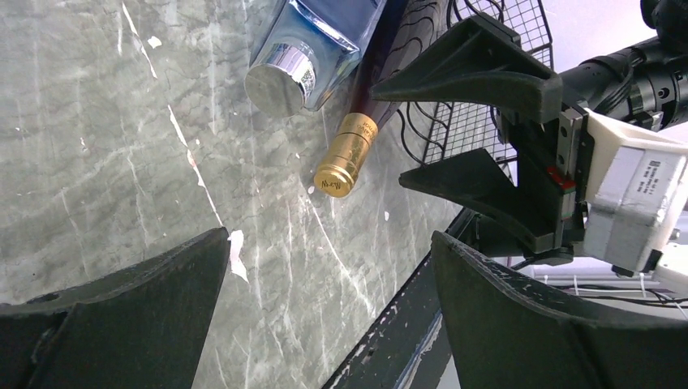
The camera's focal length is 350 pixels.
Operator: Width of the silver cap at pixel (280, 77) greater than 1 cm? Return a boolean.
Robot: true
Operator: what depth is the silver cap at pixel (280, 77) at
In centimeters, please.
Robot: around 17.9 cm
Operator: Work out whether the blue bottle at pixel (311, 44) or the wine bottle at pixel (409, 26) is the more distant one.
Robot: the wine bottle
